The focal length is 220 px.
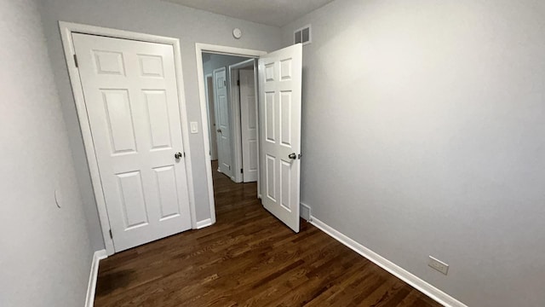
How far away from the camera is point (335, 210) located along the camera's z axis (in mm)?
2402

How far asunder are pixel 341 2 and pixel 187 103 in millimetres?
1761

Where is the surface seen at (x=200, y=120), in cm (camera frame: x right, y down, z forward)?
(-78, -36, 241)

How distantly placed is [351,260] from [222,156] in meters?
3.17

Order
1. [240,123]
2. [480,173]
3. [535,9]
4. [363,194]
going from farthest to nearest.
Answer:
[240,123] > [363,194] > [480,173] > [535,9]

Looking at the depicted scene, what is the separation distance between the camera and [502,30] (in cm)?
121

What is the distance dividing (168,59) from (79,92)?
2.55 feet

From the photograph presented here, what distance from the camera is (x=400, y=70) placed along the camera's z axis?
168 cm

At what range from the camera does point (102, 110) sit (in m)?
1.94

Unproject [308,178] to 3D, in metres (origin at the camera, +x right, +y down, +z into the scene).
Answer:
(0.44, 0.31, 2.70)

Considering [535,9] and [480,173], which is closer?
[535,9]

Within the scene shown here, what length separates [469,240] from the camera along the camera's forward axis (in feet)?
4.80

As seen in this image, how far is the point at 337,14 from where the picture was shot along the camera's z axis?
6.70ft

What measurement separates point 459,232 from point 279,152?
1694 mm

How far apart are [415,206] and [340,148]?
32.1 inches

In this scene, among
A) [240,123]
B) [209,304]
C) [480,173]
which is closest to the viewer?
[480,173]

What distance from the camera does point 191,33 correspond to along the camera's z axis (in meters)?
2.21

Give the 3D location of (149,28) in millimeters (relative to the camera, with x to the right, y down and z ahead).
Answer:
(-1122, -1138, 2012)

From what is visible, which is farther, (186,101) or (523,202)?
(186,101)

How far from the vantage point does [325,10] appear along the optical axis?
2146 millimetres

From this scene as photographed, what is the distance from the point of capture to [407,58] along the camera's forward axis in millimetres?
1624

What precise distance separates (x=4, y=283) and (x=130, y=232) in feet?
5.47
